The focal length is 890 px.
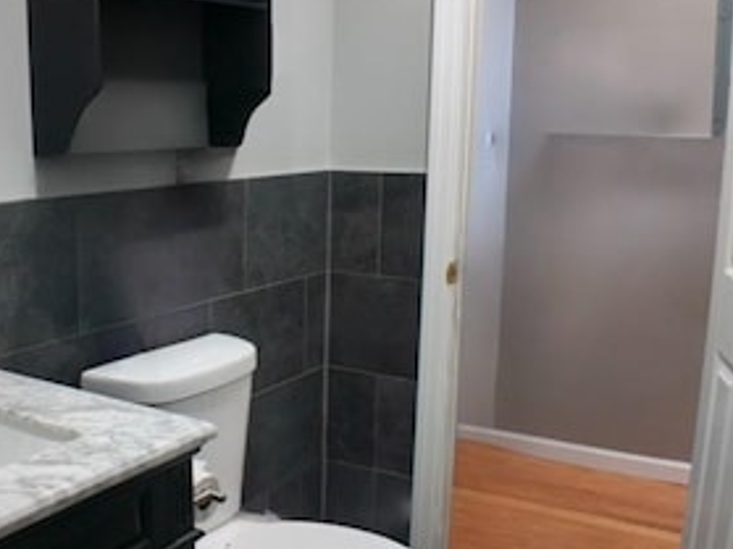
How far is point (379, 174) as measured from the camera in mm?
2463

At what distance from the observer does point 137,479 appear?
1.16 meters

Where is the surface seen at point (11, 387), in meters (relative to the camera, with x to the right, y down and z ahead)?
(-0.57, 0.18, 1.36)

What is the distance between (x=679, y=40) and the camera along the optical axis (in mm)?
3227

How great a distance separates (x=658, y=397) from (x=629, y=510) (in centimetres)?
46

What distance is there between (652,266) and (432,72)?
55.0 inches

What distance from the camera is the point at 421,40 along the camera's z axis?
2.36 m

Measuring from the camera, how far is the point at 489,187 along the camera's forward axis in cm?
349

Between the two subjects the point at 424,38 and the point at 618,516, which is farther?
the point at 618,516

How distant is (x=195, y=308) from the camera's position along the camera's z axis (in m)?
2.07

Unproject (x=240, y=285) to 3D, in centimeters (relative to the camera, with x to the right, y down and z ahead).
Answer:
(-32, 3, 221)

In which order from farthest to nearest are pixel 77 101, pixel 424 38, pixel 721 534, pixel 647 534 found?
1. pixel 647 534
2. pixel 424 38
3. pixel 721 534
4. pixel 77 101

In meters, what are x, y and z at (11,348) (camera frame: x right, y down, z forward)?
(-0.68, 0.14, 1.61)

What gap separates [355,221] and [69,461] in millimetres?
1505

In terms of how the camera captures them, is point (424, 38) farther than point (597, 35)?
No

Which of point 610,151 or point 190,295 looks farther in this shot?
point 610,151

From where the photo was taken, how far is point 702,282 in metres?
3.31

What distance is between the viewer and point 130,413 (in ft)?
4.23

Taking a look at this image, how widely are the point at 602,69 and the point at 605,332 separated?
0.94m

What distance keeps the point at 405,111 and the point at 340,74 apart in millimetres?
215

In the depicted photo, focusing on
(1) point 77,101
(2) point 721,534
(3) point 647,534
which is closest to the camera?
(1) point 77,101

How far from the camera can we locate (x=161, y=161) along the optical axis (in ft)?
6.37

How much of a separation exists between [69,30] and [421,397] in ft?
4.61
